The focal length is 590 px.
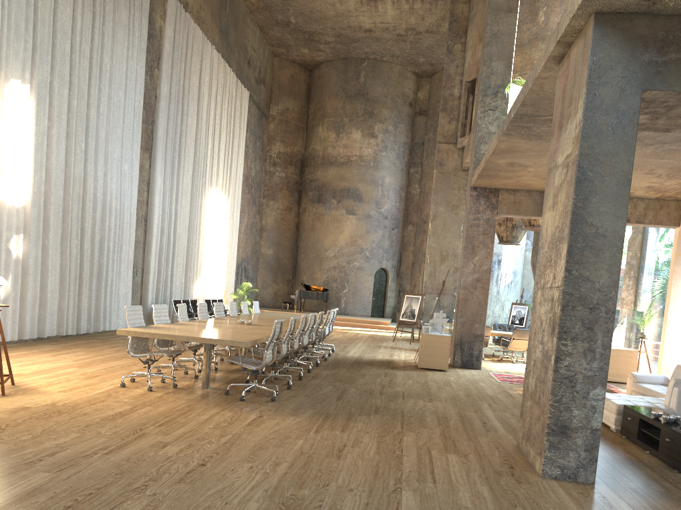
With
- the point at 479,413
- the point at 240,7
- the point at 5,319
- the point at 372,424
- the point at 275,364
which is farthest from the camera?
the point at 240,7

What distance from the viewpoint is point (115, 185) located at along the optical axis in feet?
44.3

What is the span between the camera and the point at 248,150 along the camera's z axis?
2442cm

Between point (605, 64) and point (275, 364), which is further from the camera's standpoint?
point (275, 364)

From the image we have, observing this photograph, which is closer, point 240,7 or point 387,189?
point 240,7

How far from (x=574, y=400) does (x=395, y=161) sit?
75.7ft

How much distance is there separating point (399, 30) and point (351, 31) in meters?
1.91

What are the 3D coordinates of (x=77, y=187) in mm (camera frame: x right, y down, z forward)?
(-5249, -1333, 12025)

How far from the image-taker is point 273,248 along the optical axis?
89.8ft

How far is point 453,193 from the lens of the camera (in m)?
19.6

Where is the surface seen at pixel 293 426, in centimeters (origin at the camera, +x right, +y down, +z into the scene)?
(-49, 177, 592)

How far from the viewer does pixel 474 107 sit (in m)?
19.1

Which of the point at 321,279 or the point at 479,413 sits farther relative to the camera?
the point at 321,279

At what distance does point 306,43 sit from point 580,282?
75.8 ft

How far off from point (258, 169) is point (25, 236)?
16.1m

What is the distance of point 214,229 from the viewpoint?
20211 mm

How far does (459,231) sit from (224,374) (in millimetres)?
12304

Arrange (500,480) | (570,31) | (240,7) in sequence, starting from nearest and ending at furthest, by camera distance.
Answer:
(500,480)
(570,31)
(240,7)

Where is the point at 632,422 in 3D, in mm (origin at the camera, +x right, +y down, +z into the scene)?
(3353, 1910, 6545)

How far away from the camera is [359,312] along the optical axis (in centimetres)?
2631

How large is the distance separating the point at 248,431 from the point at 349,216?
21.3 m

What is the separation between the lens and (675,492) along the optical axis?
4707 mm

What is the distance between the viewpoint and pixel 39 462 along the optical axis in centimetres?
415
